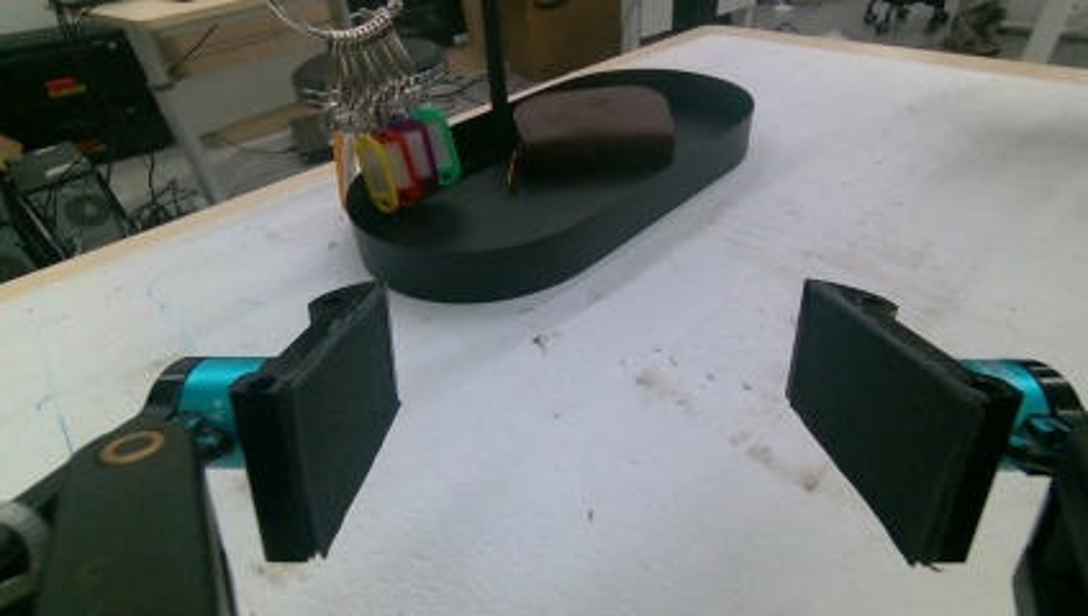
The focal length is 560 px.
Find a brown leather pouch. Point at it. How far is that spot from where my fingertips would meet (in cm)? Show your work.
Where the fingertips would meet: pixel (591, 344), depth ≈ 11.4 cm
Brown leather pouch: pixel (594, 129), depth ≈ 36.3 cm
Ahead = object depth − fingertip depth = 36.3 − 11.4 = 24.9 cm
Right of the fingertips ≈ 2.3 cm
Down from the fingertips ≈ -12.4 cm
Straight-line distance = √(ahead² + right² + down²) = √(24.9² + 2.3² + (-12.4)²) = 27.9 cm
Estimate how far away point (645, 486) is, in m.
0.188
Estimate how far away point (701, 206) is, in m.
0.329
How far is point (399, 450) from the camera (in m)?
0.208
